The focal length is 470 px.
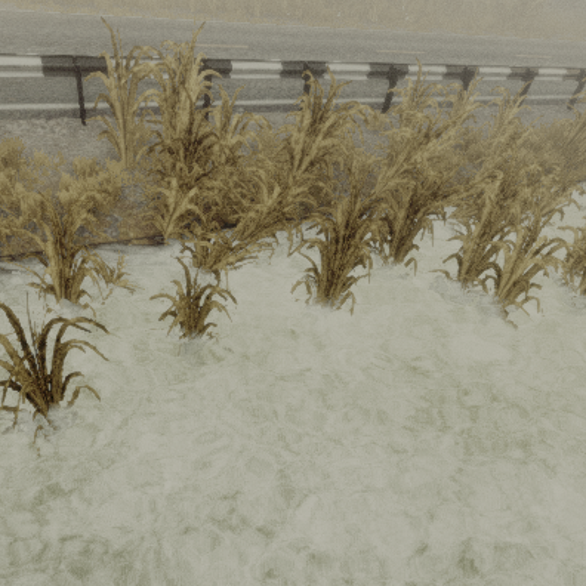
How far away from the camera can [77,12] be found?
13852 millimetres

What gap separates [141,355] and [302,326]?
1961 mm

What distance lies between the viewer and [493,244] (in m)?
5.67

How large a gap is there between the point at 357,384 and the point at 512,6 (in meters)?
26.3

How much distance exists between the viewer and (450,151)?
320 inches

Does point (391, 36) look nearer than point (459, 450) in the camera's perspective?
No

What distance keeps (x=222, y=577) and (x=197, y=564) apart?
0.70ft

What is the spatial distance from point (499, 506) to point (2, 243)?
18.6ft

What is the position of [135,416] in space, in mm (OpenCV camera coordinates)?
(-1508, 1185, 4341)

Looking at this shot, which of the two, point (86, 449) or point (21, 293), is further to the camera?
point (21, 293)

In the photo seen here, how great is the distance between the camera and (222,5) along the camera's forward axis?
17.4 metres

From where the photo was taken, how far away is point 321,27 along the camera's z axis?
54.9 feet

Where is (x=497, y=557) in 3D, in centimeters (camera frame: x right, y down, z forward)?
(168, 219, 395)

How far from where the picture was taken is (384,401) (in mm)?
5080

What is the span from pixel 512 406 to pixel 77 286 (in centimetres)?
475

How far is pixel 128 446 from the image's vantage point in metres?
4.08

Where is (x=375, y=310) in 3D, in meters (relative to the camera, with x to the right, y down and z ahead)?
(1.06, 0.24, 6.33)

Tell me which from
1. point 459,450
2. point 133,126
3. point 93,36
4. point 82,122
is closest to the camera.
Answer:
point 459,450

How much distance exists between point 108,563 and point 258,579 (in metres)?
1.12

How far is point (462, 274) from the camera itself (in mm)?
6128

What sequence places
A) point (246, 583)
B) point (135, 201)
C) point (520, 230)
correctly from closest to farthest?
point (246, 583) → point (520, 230) → point (135, 201)

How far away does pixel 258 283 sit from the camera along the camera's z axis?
617cm

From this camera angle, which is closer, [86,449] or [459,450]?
[86,449]
